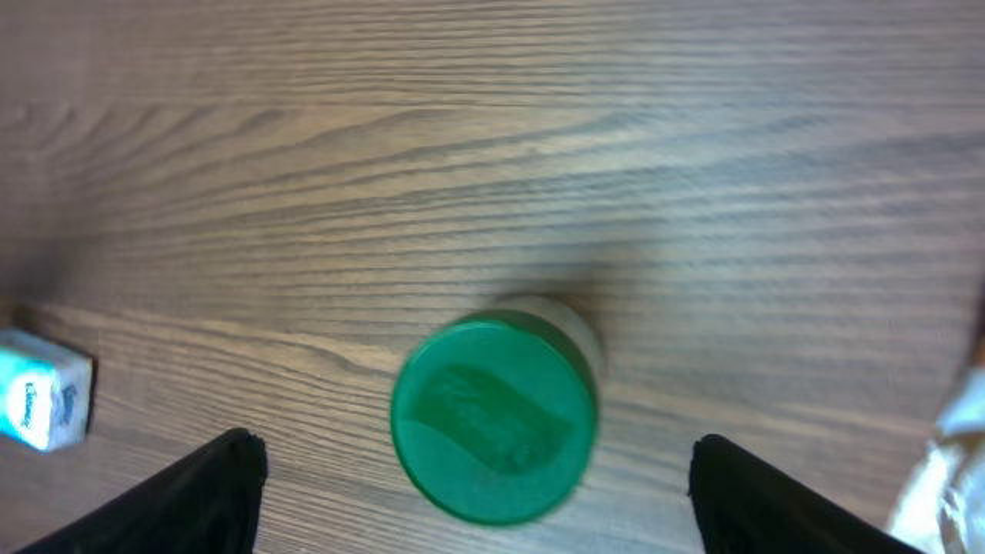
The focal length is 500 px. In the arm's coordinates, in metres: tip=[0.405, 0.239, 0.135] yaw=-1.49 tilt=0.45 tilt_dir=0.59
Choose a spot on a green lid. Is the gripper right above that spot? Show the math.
Green lid: at (494, 394)
Where the gripper would land: (526, 392)
Error right in the picture: about -0.009 m
Error up in the picture: about -0.001 m
Picture right, in the arm's axes = (cos(yaw), sin(yaw)) = (cos(-1.49), sin(-1.49)) = (0.081, -0.997)
Picture up, in the arm's axes = (-sin(yaw), cos(yaw)) = (0.997, 0.081)
Move = error right * picture right + error up * picture up = -0.009 * (0.081, -0.997) + (-0.001) * (0.997, 0.081) = (-0.002, 0.009) m
New position = tip + move = (0.405, 0.239) + (-0.002, 0.009) = (0.403, 0.248) m
Length of the move = sqrt((-0.002)^2 + 0.009^2) = 0.009 m
Lined up (within 0.02 m)? 0.009 < 0.02, so yes
